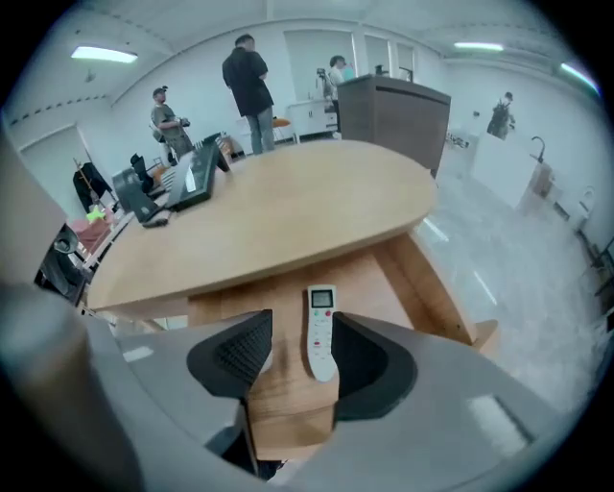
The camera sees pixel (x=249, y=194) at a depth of 10.1 in.
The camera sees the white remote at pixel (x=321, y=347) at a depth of 6.6 in.
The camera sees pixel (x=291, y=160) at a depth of 13.9 in.
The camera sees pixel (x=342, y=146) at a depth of 15.5 in.
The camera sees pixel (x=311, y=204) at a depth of 7.8 in.
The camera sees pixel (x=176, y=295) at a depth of 5.4 in.
